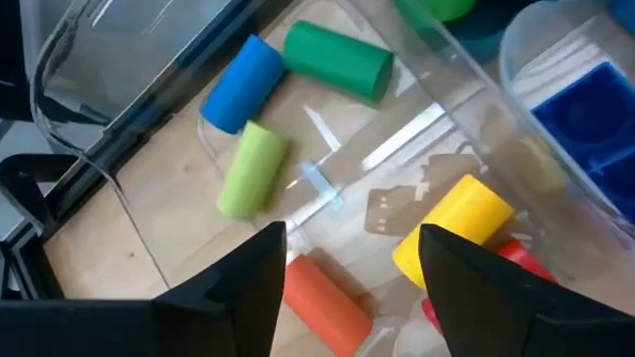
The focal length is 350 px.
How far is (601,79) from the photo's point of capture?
0.128m

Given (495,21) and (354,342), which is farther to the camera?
(354,342)

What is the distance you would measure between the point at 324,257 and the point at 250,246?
0.153 metres

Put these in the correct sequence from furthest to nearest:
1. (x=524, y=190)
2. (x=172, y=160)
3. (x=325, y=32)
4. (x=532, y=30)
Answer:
1. (x=172, y=160)
2. (x=325, y=32)
3. (x=524, y=190)
4. (x=532, y=30)

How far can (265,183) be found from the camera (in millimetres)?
230

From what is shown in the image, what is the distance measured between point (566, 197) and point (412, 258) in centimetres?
8.7

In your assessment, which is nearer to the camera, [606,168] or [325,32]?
[606,168]

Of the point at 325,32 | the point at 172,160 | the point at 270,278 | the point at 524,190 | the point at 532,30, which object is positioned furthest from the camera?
the point at 172,160

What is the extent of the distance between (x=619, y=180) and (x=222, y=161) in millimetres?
225

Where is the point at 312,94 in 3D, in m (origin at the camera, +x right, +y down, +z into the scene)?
(-0.003, -0.056, 0.233)

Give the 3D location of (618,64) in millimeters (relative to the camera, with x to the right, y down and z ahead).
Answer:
(151, -57, 174)

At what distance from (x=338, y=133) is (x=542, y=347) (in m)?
0.183

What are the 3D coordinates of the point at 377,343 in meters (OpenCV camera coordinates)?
(0.038, 0.105, 0.220)

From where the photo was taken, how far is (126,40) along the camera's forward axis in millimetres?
208

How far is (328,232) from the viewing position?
23.1 cm

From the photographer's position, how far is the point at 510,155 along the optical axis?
19.3cm

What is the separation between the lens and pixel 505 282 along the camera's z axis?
67 millimetres

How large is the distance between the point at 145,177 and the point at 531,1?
28.0 cm

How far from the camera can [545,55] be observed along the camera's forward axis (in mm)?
185

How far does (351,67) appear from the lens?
0.203 metres

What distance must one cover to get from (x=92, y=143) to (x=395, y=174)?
24.5 centimetres

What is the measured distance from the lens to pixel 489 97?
196 mm

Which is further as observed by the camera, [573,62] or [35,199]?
[35,199]
